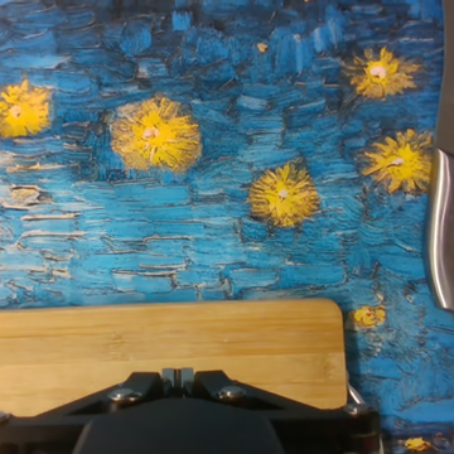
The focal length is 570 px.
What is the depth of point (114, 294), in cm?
42.6
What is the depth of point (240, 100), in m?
0.436
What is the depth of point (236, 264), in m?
0.429
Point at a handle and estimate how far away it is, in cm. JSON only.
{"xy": [447, 227], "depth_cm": 41.8}
